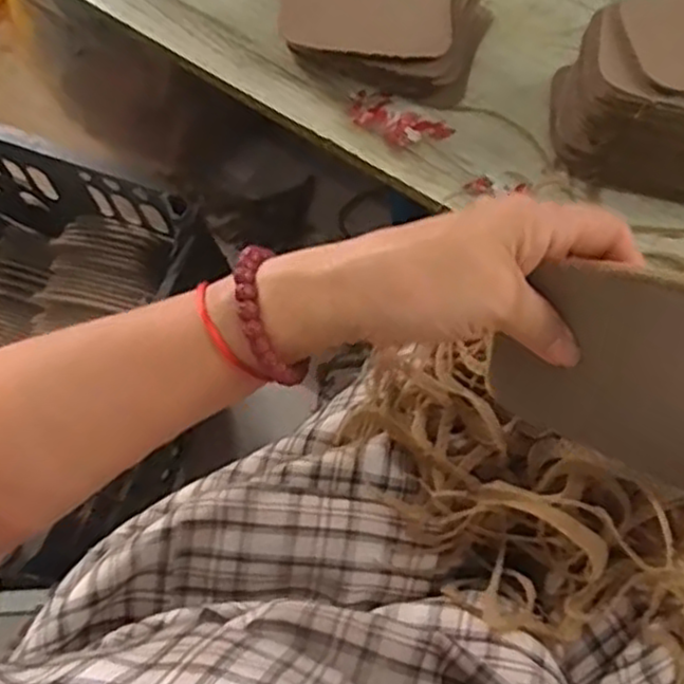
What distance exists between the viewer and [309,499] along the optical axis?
44.6cm

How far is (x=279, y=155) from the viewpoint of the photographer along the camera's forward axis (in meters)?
1.136

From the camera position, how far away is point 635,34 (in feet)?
1.409

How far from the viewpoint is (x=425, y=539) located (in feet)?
1.472

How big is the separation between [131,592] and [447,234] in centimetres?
29.0

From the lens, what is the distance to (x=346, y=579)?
1.434 feet

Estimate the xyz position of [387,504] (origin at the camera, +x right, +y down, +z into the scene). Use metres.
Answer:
(0.027, 0.094, 0.444)

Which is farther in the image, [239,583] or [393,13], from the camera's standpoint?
[393,13]

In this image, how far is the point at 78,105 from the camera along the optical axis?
1.095 metres

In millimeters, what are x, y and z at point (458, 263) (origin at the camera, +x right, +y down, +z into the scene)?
(44, -30, 288)

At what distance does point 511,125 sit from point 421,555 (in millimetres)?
290

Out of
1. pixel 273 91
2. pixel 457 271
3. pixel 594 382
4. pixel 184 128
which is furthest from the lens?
pixel 184 128

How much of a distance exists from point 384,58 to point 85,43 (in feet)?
2.019

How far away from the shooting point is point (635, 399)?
1.035 feet

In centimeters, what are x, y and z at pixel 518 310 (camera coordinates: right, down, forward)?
(7.0, -1.3, 30.1)

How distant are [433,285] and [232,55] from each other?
13.54 inches

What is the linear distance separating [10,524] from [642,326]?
267 millimetres

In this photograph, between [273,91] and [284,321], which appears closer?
[284,321]

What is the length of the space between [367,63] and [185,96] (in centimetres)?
58.1

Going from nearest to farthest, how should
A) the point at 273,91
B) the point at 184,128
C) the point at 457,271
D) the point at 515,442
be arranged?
the point at 457,271
the point at 515,442
the point at 273,91
the point at 184,128

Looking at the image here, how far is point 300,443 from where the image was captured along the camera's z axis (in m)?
0.479

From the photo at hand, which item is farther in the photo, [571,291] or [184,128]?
[184,128]

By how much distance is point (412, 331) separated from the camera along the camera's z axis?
0.294 metres
